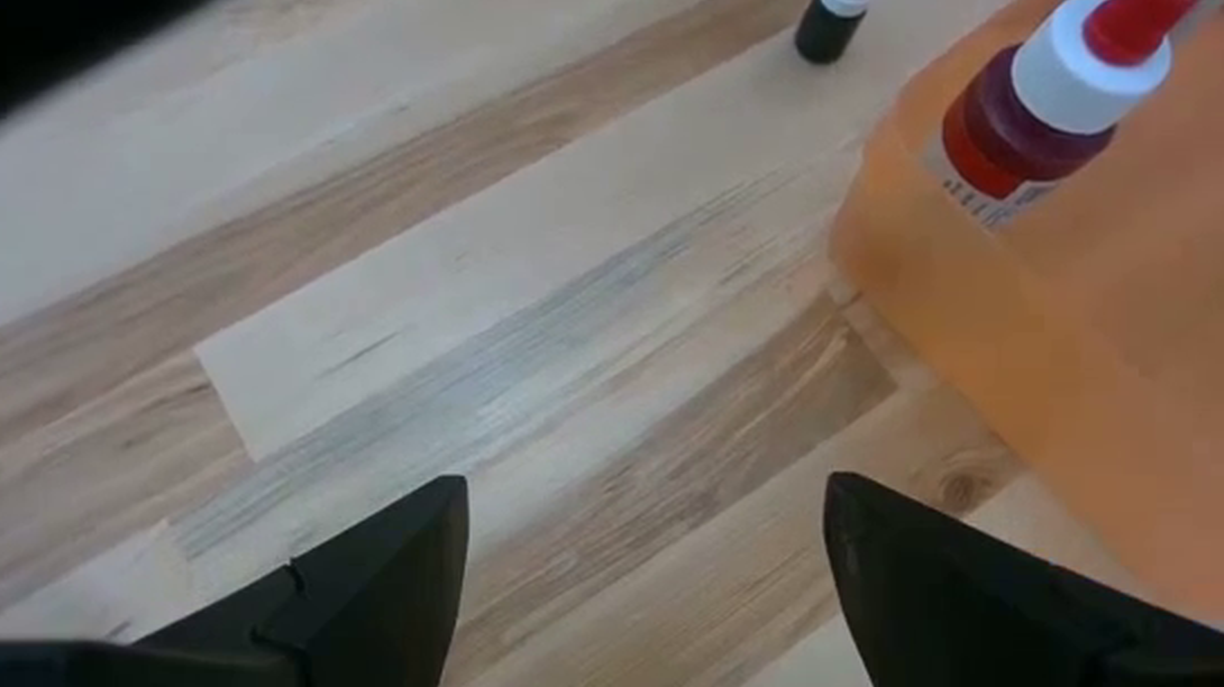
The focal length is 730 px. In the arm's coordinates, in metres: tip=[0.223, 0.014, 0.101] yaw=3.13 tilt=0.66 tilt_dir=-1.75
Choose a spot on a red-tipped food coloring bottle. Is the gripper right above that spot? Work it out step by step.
Red-tipped food coloring bottle: at (1027, 126)
Going straight down, the gripper lands at: (575, 561)
Gap right in the image: about 0.098 m
Gap up in the image: about 0.094 m
Image right, in the arm's axes = (cos(yaw), sin(yaw)) = (cos(3.13), sin(3.13)) = (-1.000, 0.012)
Image up, in the arm's axes = (-sin(yaw), cos(yaw)) = (-0.012, -1.000)
Move = gap right * image right + gap up * image up = 0.098 * (-1.000, 0.012) + 0.094 * (-0.012, -1.000) = (-0.099, -0.093) m
New position = tip + move = (0.223, 0.014) + (-0.099, -0.093) = (0.124, -0.079) m
Length of the move = sqrt((-0.099)^2 + (-0.093)^2) = 0.136 m
Lined up (within 0.02 m)? 0.136 >= 0.02, so no
